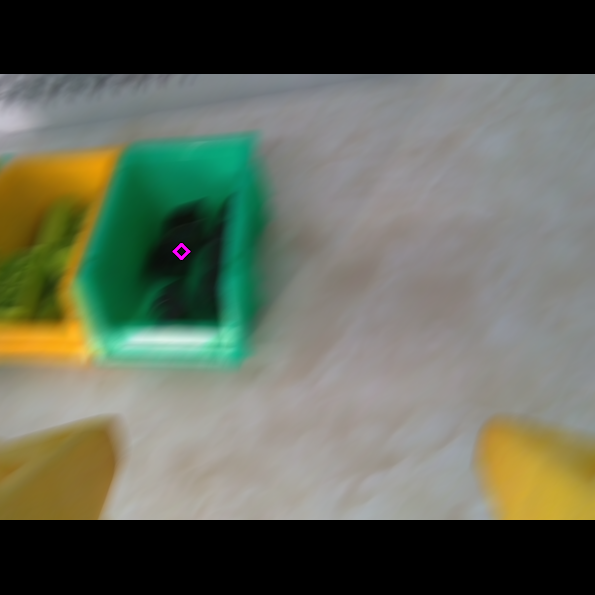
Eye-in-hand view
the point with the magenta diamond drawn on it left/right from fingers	left: 10 centimeters
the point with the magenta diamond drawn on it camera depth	33 centimeters
